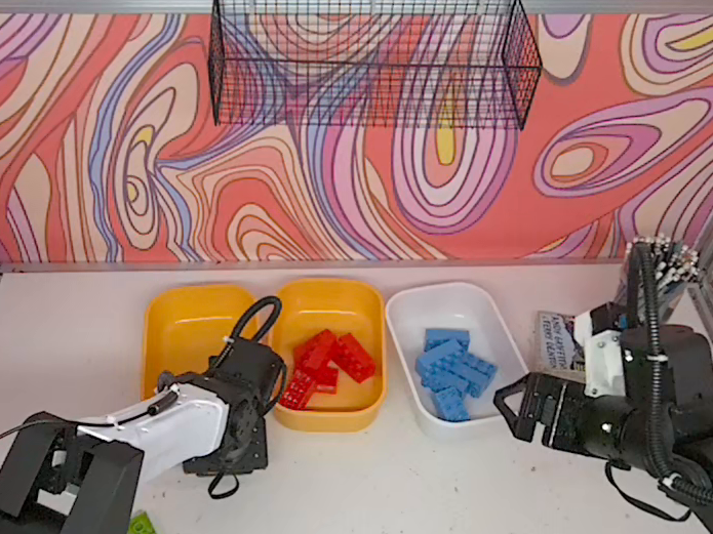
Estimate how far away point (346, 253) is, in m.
1.28
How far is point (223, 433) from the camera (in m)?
0.73
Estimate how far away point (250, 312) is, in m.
0.86
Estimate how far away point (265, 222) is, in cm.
123.5
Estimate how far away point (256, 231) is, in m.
1.24
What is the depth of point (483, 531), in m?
0.94
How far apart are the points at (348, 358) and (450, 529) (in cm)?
27.3
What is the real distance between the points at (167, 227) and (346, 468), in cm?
50.8
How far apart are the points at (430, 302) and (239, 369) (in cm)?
39.8
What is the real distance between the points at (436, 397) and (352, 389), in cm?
12.2
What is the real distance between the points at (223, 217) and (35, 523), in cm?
76.6
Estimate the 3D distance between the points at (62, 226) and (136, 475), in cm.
78.9
